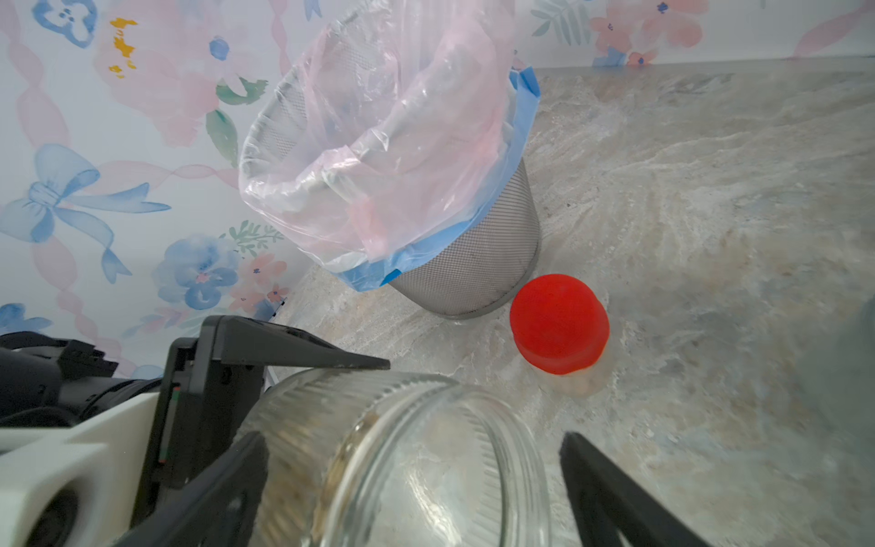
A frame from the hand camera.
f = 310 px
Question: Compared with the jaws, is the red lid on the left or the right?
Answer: Right

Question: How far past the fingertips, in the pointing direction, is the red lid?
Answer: 12.9 cm

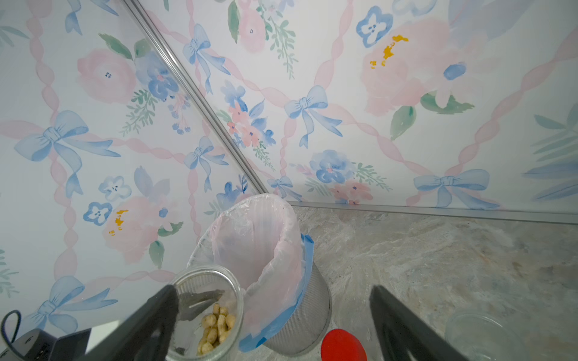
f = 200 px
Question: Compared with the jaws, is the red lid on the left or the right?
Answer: Right

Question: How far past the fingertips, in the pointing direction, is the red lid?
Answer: 12.3 cm

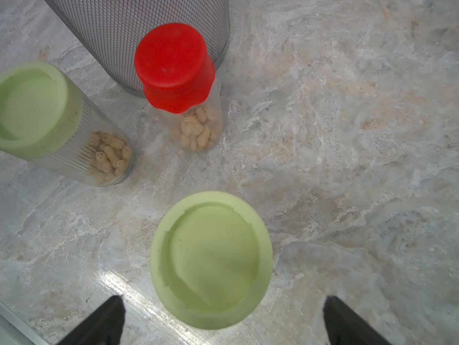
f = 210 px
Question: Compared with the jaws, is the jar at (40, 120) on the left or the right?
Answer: Left

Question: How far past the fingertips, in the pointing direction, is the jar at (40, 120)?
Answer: 11.9 cm

